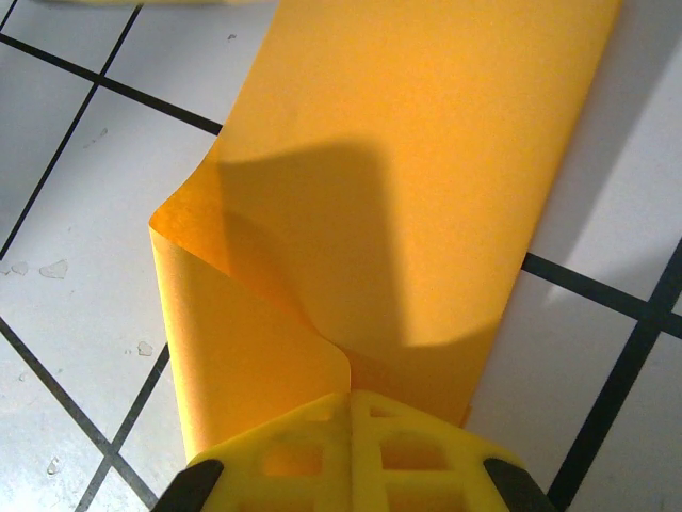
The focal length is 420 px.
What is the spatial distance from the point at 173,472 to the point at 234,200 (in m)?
0.08

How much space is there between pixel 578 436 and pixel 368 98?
92 millimetres

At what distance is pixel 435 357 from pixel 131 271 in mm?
101

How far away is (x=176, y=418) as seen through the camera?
11.6cm

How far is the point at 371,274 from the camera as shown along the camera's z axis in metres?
0.10

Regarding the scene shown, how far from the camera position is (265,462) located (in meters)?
0.07

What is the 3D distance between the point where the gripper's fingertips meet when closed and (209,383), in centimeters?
3.9

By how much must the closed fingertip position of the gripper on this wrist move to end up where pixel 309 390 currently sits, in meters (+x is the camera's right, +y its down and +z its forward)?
(-0.009, -0.004, 0.007)

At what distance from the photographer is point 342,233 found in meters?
0.11

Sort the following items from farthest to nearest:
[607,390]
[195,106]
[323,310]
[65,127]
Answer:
[65,127] > [195,106] > [323,310] > [607,390]

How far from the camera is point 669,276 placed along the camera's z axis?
0.259 ft

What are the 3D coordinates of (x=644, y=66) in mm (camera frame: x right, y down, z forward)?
(65, -41, 89)

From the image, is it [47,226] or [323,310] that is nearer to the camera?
[323,310]

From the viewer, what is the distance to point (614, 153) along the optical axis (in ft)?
0.29

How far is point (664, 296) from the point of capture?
0.258ft

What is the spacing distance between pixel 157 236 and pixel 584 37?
120mm

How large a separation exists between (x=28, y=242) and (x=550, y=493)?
18.9 centimetres

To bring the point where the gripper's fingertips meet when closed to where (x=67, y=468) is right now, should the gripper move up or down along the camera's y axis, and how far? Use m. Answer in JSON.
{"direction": "down", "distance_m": 0.030}

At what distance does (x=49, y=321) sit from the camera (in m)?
0.15

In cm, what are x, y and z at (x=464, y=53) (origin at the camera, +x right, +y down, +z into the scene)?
(3.1, -5.2, 10.5)

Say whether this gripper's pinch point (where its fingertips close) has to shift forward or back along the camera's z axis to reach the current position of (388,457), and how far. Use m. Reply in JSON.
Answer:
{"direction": "back", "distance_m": 0.022}

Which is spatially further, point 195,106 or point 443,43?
point 195,106

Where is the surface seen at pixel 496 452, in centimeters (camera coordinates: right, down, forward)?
(2.4, 2.9, 6.4)

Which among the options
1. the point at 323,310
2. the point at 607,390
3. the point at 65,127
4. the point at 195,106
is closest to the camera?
the point at 607,390

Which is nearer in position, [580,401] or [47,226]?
[580,401]

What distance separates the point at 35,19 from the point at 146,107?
108 millimetres

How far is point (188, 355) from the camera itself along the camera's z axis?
111mm
